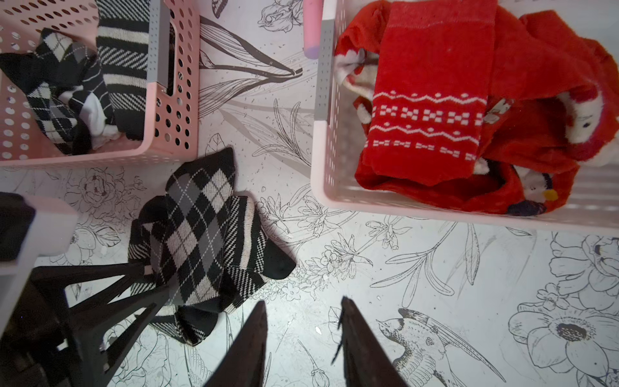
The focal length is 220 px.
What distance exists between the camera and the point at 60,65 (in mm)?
313

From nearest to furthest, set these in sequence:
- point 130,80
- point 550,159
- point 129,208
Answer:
1. point 550,159
2. point 130,80
3. point 129,208

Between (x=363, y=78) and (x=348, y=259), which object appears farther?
(x=348, y=259)

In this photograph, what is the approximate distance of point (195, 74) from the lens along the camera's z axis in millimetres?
283

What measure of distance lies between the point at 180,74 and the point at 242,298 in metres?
0.254

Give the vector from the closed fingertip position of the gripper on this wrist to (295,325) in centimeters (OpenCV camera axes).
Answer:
(-1.0, 9.5, 15.5)

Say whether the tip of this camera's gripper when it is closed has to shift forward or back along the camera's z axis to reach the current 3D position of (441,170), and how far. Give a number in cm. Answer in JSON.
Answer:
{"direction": "forward", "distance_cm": 7.2}

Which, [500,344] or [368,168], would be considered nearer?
[368,168]

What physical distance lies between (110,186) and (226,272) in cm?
21.8

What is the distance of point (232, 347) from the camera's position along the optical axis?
6.9cm

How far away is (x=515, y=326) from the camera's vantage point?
0.212 metres

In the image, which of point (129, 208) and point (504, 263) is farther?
point (129, 208)

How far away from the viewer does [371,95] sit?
188 millimetres

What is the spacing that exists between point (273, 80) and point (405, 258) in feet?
0.820

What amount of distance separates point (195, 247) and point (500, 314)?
32.4 cm

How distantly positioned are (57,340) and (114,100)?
0.230m

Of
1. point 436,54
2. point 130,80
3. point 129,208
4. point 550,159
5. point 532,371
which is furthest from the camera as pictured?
point 129,208

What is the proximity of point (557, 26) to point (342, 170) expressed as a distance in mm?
190

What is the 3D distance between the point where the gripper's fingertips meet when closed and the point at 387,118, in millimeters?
144

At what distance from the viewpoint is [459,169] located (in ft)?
0.530

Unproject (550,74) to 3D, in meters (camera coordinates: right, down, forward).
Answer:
(0.164, -0.071, 0.144)

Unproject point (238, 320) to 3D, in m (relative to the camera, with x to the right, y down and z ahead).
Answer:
(-0.079, 0.147, 0.263)

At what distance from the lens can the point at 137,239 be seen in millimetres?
269

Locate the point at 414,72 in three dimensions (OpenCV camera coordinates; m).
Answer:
(0.085, -0.084, 0.167)

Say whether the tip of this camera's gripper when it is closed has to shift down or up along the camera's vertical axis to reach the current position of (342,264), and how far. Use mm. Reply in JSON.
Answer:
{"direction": "down", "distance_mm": 28}

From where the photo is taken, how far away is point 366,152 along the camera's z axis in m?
0.179

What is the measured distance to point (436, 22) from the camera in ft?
0.510
